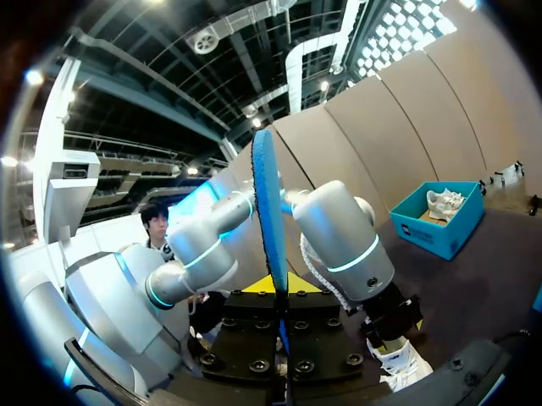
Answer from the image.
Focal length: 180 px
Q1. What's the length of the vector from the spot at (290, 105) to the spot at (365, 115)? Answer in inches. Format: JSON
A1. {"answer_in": 181.6}

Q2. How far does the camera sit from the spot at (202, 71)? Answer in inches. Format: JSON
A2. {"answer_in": 116.1}

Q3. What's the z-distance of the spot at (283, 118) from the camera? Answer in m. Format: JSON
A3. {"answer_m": 1.643}

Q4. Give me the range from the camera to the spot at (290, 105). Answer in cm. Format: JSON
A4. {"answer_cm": 544.6}

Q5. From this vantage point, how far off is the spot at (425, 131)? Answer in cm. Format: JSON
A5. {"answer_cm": 137.8}

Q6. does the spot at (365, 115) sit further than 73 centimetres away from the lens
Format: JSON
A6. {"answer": true}

